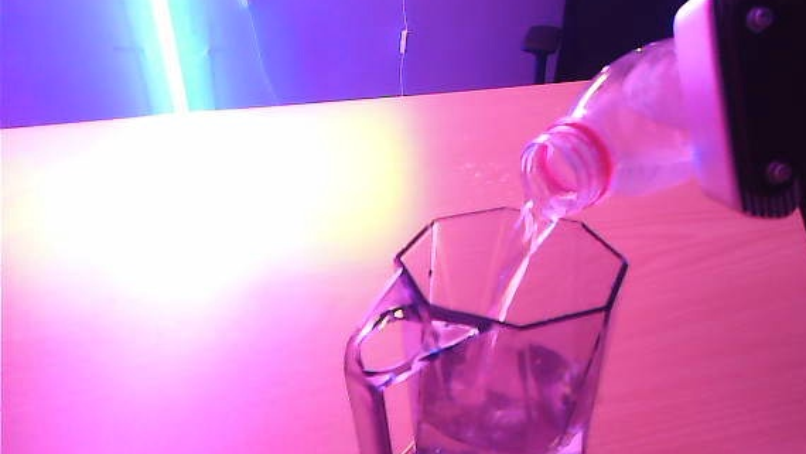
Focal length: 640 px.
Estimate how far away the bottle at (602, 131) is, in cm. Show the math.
True size ≈ 4.4 cm
Edge pixels: (589, 84), (621, 194)
Apparent size = sqrt((621 - 589)^2 + (194 - 84)^2) = 115 px
Depth = focal length * true size / apparent size = 640 * 4.4 / 115 = 24.5 cm
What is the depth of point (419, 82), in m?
1.893
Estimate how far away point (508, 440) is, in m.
0.225
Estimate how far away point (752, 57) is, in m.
0.189
